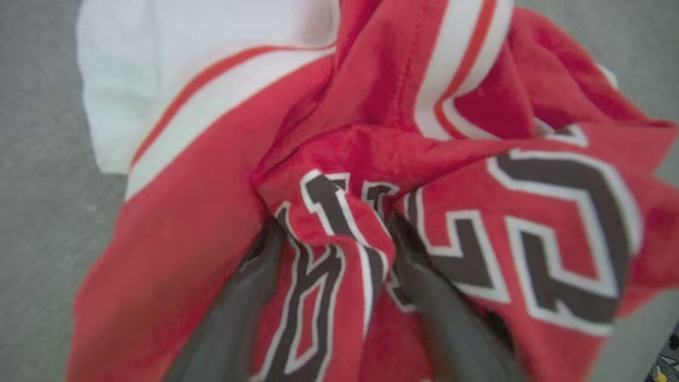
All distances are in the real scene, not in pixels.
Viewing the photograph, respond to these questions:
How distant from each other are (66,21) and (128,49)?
0.149ft

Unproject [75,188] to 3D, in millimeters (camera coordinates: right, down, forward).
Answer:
(-120, 2, 115)

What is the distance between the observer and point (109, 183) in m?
0.116

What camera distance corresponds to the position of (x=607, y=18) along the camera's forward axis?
0.173 m

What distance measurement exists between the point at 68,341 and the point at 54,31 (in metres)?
0.155

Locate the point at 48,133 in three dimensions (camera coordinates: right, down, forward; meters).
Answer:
(-0.138, -0.024, 0.118)

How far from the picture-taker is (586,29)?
16.7cm

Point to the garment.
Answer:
(201, 201)

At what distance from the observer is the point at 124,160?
0.116m

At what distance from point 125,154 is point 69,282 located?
2.39 inches

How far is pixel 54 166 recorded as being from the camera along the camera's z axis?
11.5 cm

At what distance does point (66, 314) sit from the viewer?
0.347 ft

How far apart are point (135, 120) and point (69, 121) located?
0.033 m

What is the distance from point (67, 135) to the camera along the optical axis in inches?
4.67

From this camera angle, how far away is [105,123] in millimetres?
120
